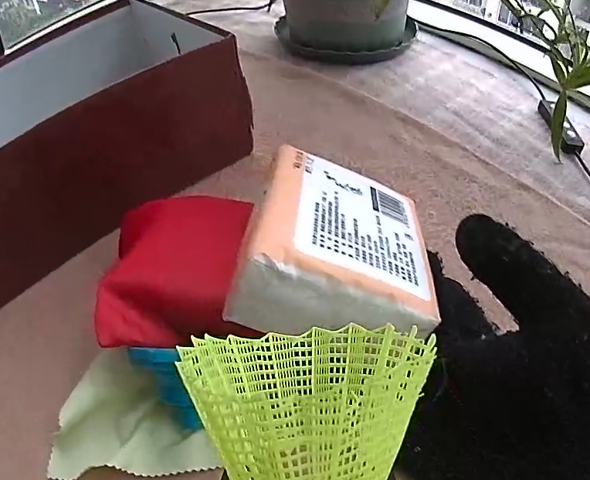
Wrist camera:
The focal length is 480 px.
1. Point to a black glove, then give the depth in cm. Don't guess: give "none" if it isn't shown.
<529, 389>, 17 centimetres
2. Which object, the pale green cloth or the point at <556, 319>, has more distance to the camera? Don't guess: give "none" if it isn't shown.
pale green cloth
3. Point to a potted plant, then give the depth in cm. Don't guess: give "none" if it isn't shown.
<344, 3>, 41 centimetres
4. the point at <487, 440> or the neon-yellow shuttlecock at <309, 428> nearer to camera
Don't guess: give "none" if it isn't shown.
neon-yellow shuttlecock at <309, 428>
